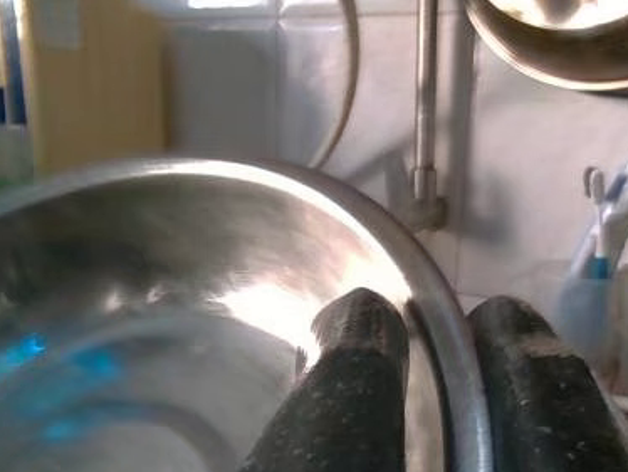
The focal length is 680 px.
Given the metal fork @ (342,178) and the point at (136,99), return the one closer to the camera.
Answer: I don't see the metal fork anywhere in the frame.
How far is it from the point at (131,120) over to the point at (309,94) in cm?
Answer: 16.6 cm
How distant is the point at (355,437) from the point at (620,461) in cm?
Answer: 2.5 cm
